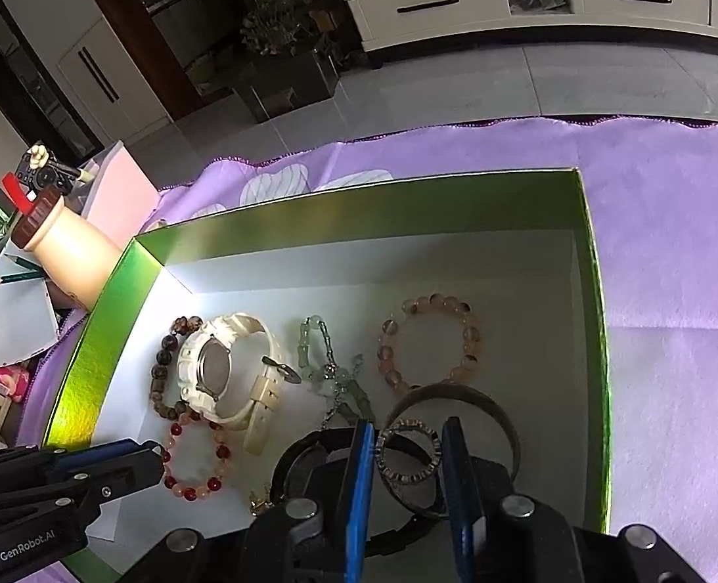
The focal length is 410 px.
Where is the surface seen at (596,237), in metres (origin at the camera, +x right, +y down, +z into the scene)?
(0.134, -0.034, 0.201)

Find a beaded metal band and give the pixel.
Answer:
[408, 451]

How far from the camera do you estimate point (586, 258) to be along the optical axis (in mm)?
124

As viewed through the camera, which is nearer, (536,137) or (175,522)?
(175,522)

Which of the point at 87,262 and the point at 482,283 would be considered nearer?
the point at 482,283

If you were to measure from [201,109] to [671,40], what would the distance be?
2490 mm

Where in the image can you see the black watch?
(313, 466)

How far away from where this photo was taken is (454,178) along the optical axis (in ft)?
0.527

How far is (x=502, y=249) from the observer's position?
18.6 centimetres

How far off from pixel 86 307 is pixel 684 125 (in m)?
0.547

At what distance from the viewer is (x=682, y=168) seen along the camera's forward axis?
0.676 ft

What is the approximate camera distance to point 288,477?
15.5 cm

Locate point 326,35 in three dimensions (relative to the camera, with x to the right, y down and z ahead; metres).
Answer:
(-0.169, -1.067, 1.443)

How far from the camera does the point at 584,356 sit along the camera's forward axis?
0.525ft

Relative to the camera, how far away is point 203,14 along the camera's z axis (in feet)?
7.921

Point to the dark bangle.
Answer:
(502, 419)

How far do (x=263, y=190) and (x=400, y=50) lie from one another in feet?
4.741

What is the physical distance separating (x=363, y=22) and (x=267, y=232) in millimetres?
1539

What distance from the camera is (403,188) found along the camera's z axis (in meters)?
0.173

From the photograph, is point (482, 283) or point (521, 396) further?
point (482, 283)
